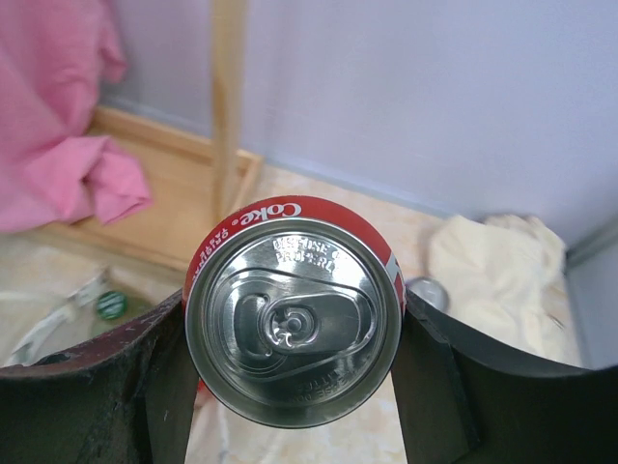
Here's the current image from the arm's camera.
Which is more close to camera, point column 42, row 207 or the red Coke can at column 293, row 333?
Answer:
The red Coke can at column 293, row 333, by the look of it.
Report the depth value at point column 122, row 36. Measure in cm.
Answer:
The depth is 58.1 centimeters.
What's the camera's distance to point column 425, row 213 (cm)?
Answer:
The camera is 69.9 centimeters from point column 425, row 213.
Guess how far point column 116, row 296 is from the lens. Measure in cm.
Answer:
32.5 centimeters or so.
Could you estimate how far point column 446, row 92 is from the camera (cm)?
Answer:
Somewhere near 54.6 centimeters.
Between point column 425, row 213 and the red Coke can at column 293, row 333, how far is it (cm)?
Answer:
~64.9 centimeters
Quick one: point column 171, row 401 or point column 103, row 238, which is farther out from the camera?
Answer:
Probably point column 103, row 238.
